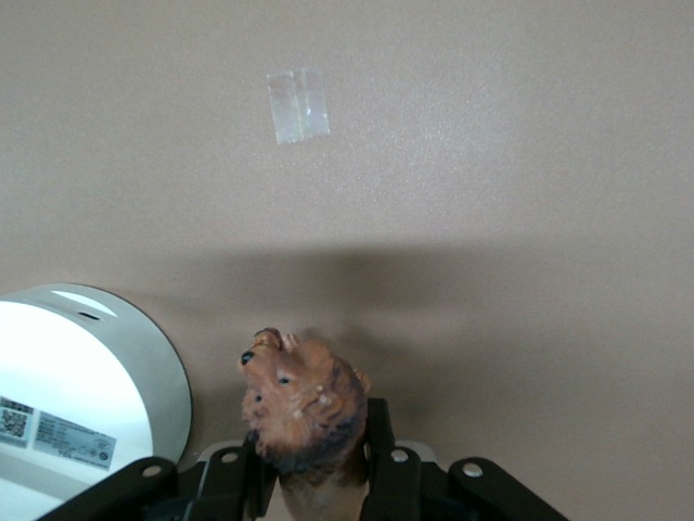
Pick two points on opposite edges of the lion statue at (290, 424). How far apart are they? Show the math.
Real size ≈ 3.5 cm
Edge pixels: (246, 424), (367, 424)
Size in pixels = 367 - 246 = 121 px
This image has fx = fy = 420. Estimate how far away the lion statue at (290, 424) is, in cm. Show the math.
Distance from the camera = focal length × real size / size in pixels = 420 × 3.5 / 121 = 12.1 cm
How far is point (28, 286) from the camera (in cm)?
19.5
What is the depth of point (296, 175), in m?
0.181
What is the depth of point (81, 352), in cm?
16.5
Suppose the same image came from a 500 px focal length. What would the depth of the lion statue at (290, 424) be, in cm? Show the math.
Distance from the camera = focal length × real size / size in pixels = 500 × 3.5 / 121 = 14.5 cm
